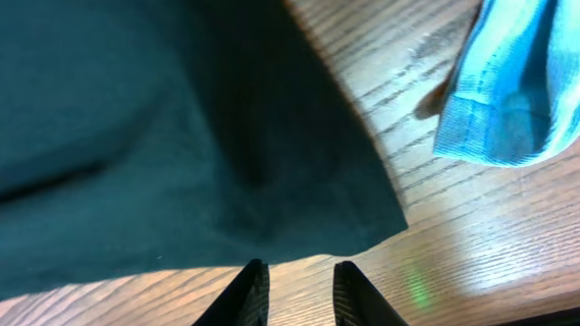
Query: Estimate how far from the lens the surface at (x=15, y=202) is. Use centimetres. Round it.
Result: 15 centimetres
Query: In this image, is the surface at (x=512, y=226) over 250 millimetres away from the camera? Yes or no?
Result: no
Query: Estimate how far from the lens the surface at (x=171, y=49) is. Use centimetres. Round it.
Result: 10 centimetres
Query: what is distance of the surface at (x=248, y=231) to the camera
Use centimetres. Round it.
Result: 15 centimetres
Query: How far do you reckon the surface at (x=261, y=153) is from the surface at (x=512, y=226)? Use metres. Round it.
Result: 0.12 metres
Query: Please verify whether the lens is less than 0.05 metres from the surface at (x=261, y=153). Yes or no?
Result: no
